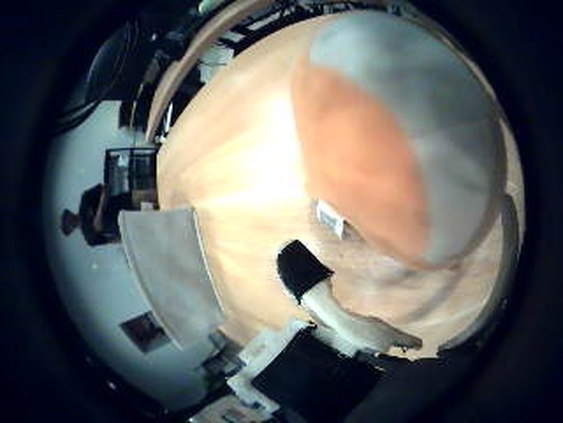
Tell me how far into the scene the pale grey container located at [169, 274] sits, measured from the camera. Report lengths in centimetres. 19.5 centimetres.
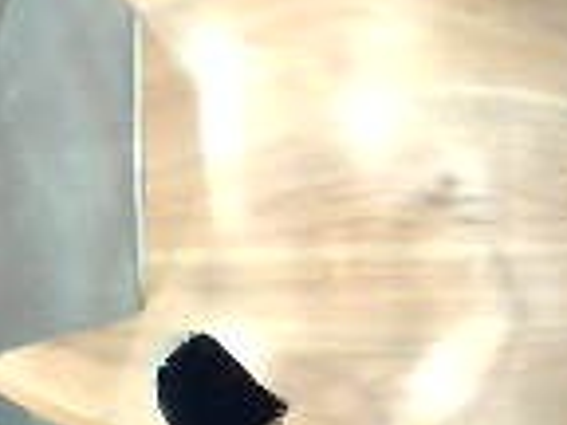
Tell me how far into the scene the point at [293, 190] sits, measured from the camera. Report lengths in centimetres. 21.6 centimetres.
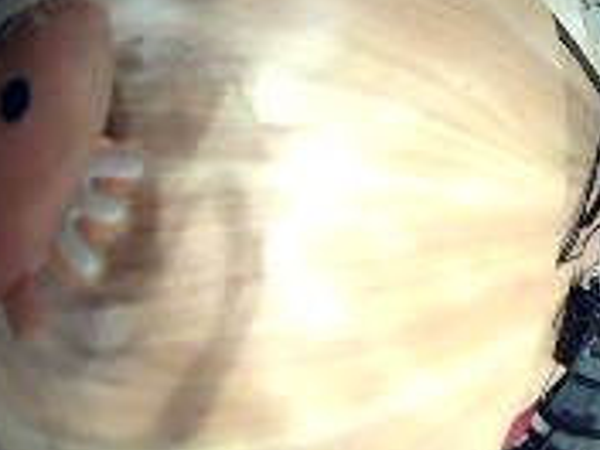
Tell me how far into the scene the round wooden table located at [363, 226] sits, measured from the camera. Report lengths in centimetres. 13.3 centimetres.
